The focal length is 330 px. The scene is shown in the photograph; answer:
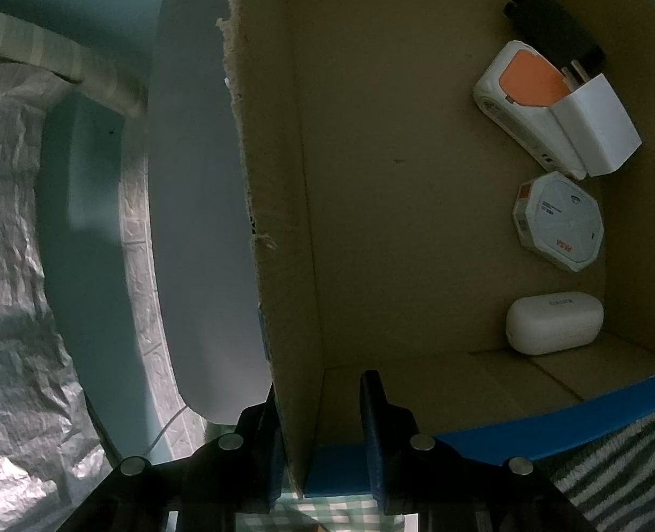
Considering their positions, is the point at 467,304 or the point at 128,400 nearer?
the point at 467,304

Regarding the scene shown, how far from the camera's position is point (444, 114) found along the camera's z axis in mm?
174

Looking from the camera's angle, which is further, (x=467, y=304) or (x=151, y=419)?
(x=151, y=419)

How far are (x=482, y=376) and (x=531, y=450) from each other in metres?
0.069

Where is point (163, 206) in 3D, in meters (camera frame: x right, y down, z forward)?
(-0.105, -0.040, 0.189)

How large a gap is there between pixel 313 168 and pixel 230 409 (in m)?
0.162

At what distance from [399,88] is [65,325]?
432mm

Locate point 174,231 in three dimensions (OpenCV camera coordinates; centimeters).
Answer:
(-9.6, -2.3, 19.0)

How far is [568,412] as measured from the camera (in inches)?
3.73

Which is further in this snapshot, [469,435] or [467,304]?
[467,304]

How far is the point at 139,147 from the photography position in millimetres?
481

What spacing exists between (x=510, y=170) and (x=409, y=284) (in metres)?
0.097

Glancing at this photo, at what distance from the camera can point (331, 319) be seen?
0.185 m

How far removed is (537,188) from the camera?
160 millimetres

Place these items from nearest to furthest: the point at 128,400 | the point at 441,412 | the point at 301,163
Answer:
the point at 441,412
the point at 301,163
the point at 128,400

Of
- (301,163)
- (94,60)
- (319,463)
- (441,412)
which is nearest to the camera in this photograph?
(319,463)

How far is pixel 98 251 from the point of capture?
1.308ft

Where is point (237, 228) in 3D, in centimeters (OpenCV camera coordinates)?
(-5.3, -2.3, 18.7)

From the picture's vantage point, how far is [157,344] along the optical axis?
0.529 metres

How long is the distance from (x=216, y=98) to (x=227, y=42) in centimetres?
12.7

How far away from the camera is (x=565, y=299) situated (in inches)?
6.30

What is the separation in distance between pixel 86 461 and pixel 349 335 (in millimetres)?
267

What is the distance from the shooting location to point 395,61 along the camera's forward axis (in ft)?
0.566
